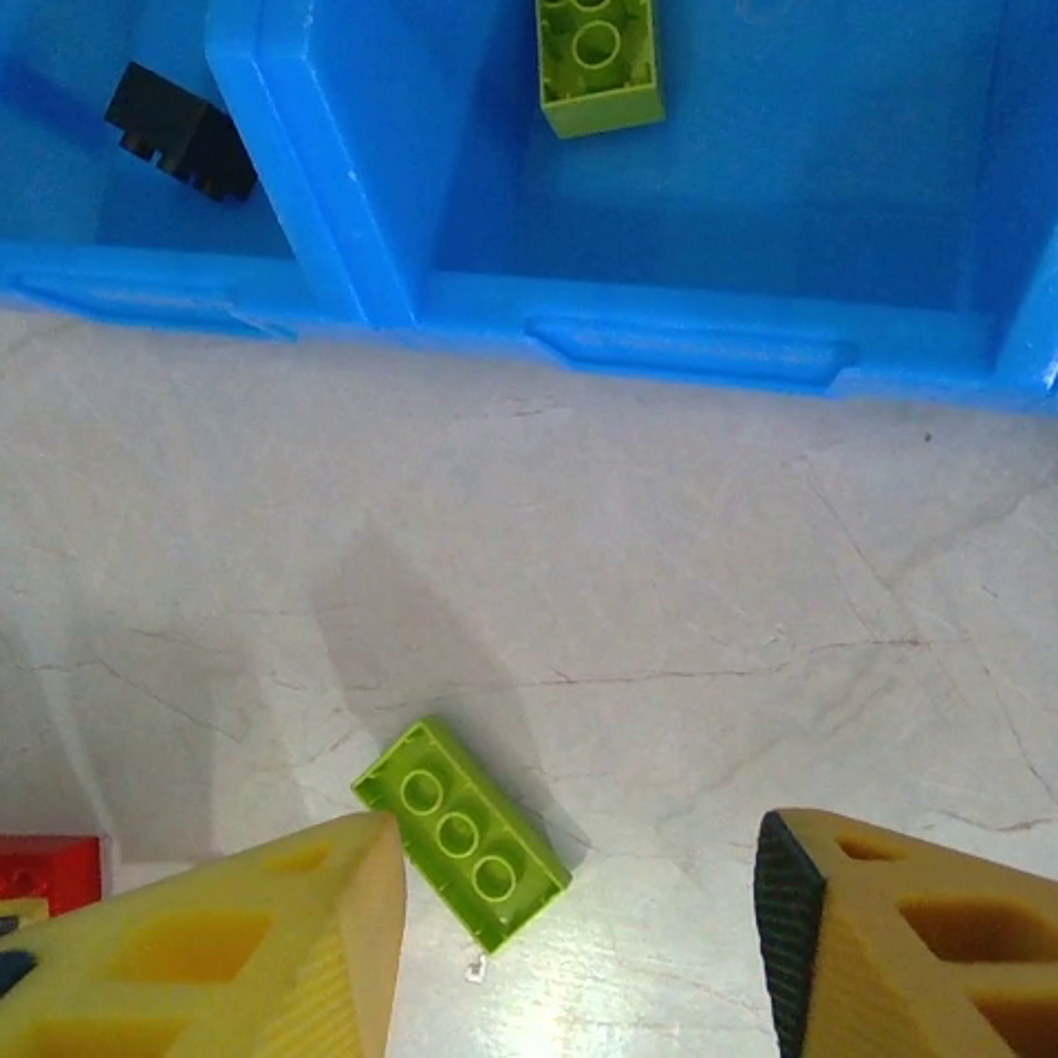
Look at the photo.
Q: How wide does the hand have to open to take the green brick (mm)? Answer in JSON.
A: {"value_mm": 34}
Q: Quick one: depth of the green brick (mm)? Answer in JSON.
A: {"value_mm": 252}
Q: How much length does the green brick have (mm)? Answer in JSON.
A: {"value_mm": 63}
